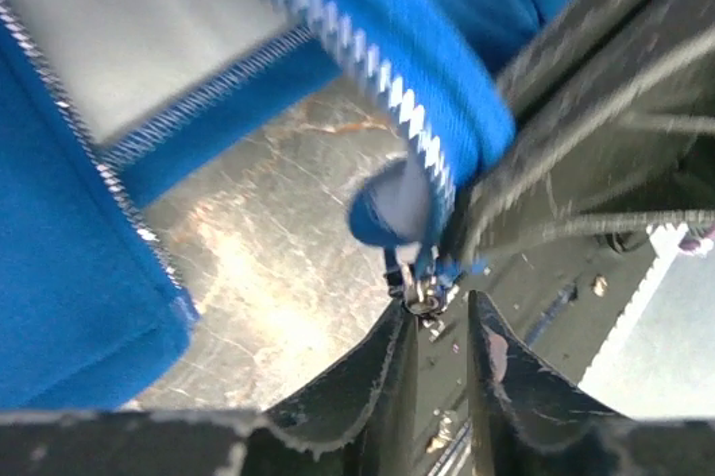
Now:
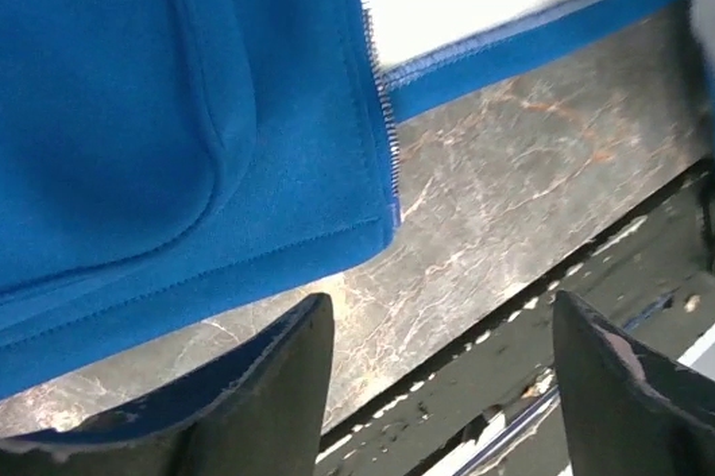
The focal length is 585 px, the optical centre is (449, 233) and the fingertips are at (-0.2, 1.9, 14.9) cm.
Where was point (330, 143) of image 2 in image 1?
[48, 256]
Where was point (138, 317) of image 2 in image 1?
out of view
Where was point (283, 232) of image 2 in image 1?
[19, 383]
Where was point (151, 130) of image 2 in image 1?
out of view
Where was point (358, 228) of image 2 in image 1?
[130, 347]
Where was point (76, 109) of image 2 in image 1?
out of view
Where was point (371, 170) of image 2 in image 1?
[127, 270]
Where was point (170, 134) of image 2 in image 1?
out of view
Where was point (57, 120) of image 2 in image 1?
out of view
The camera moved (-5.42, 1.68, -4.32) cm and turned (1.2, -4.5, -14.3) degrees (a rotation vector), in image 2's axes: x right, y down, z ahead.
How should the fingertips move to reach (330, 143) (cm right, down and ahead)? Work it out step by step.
Same point in image 1: (48, 256)
Lens distortion: small
With the camera's turn undone = (48, 256) rotated by (-1.2, 4.5, 14.3) degrees = (117, 177)
Parallax in x = 117 − 330 = -213 px
Pixels from centre = 117 − 449 = -332 px
Depth = (focal length × move right − pixels from centre × move ahead) / parallax = (585 × (-5.42) − (-332) × (-4.32)) / (-213) = (-3170.7 − 1434.24) / (-213) = -4604.94 / (-213) = 21.6 cm
Right of the camera = (x − centre x) × depth / focal length = (330 − 449) × 21.6 / 585 = -4.4 cm
Down from the camera = (y − centre y) × depth / focal length = (143 − 233) × 21.6 / 585 = -3.3 cm
Offset = (right, down, depth) − fingertips = (-4.4, -3.3, 21.6) − (-0.2, 1.9, 14.9) = (-4.2, -5.2, 6.7) cm
Between the fingers? no
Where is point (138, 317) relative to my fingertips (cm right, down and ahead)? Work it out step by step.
Same point in image 1: out of view, so can't triangulate
Depth by eye ≈ 19.2 cm
Right of the camera = (x − centre x) × depth / focal length = (138 − 449) × 19.2 / 585 = -10.2 cm
Down from the camera = (y − centre y) × depth / focal length = (317 − 233) × 19.2 / 585 = 2.8 cm
Offset = (right, down, depth) − fingertips = (-10.2, 2.8, 19.2) − (-0.2, 1.9, 14.9) = (-10.0, 0.9, 4.3) cm
Between the fingers? no
